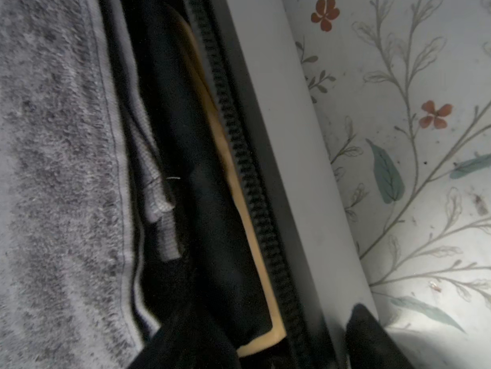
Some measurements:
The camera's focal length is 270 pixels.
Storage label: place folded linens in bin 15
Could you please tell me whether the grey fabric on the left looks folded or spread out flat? Folded
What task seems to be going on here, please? Possibly handling or storing folded fabrics
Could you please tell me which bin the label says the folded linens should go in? The label says the folded linens should go in bin 15.
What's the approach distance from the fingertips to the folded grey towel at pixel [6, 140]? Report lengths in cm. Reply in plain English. Roughly 5.0cm ahead of the tips.
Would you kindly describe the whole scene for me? Grey, towel-like fabric and dark cloth sit on the left, with a thin yellowish edge showing beside a dark ribbed strip. A pale, smooth bar runs diagonally through the middle. On the right is a white surface printed with leafy stems and small reddish flowers, and dark shapes that may be gripper tips show at the bottom.
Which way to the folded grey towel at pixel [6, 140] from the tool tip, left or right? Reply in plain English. My answer: left.
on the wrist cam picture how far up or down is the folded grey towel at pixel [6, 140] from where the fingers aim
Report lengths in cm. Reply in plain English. Shift 4.4cm up to line up.
